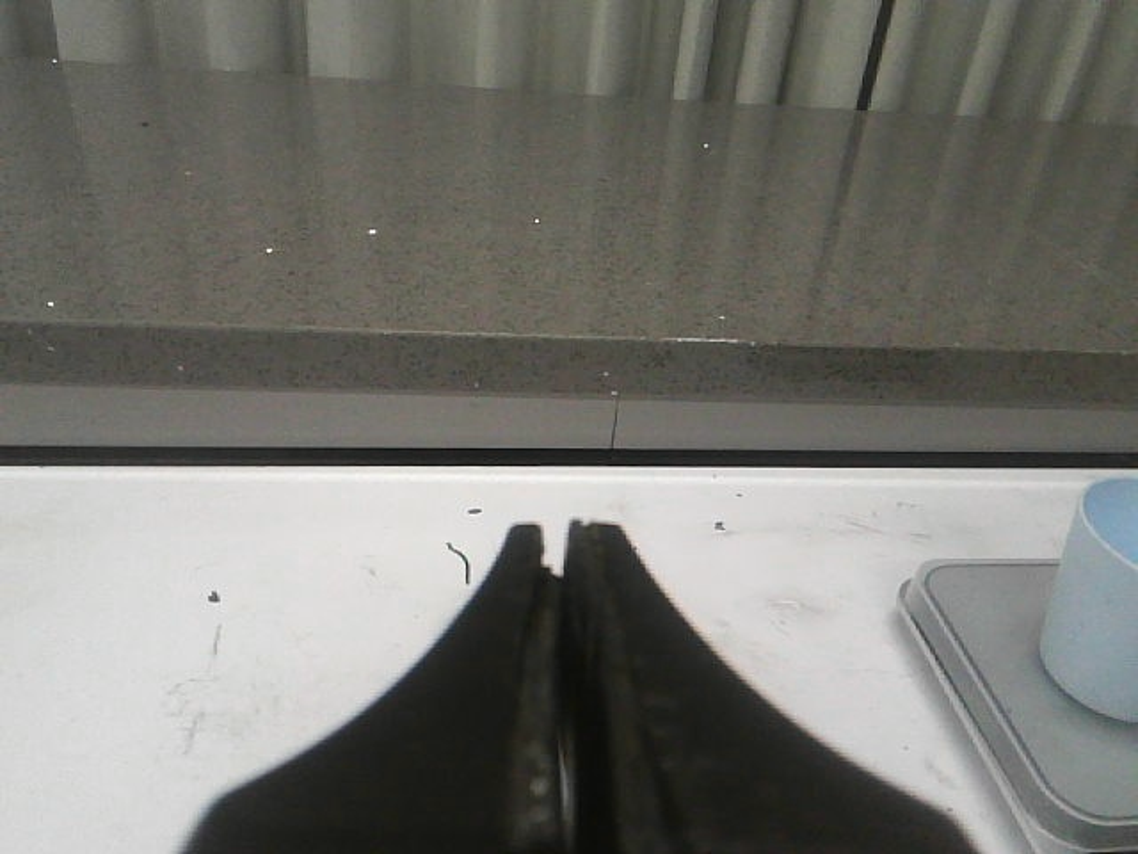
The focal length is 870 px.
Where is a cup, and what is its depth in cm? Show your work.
Pixel: (1089, 641)
Edges: (1089, 488), (1089, 707)
Size in pixels = 707 - 488 = 219 px
Actual size ≈ 9.3 cm
Depth = focal length * actual size / size in pixels = 870 * 9.3 / 219 = 36.9 cm
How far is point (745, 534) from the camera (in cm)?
51.7
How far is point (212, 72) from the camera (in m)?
1.010
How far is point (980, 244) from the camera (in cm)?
70.4
